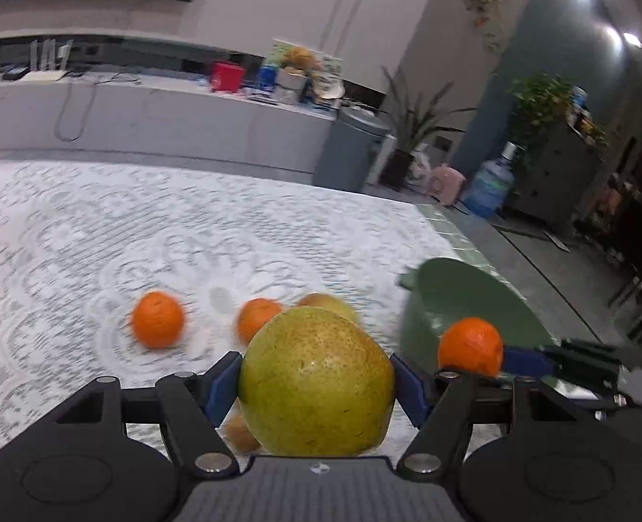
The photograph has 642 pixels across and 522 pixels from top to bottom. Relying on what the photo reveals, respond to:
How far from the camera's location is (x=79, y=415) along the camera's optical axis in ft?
0.23

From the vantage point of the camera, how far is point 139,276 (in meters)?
0.32

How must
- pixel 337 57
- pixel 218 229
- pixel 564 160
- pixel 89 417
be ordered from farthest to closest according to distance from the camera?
pixel 564 160 > pixel 337 57 > pixel 218 229 > pixel 89 417

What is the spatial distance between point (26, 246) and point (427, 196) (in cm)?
223.5

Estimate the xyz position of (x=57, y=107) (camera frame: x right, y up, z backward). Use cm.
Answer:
(-109.4, 65.3, -107.7)

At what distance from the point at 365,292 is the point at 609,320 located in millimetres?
2603

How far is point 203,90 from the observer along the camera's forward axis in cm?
139.3

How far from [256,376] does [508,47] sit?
2.72 meters

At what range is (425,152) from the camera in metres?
2.32

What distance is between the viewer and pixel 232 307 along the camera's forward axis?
33.5 cm

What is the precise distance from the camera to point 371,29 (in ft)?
5.37

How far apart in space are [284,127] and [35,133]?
116.5 cm

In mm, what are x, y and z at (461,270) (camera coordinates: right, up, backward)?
(168, -10, -405)

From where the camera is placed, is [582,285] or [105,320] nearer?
[105,320]

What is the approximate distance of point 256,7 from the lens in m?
1.37

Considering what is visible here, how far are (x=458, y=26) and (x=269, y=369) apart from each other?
2.39 metres

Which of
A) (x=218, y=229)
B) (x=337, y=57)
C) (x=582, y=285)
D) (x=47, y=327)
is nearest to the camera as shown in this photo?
(x=47, y=327)

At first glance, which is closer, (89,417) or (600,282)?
(89,417)

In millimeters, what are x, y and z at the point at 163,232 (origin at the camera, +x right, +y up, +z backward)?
(-184, 35, -389)

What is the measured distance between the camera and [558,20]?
72.13 inches

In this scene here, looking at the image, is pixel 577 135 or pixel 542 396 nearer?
pixel 542 396

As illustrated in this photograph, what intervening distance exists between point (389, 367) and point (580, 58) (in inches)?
139.62

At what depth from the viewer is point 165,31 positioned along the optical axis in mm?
1290
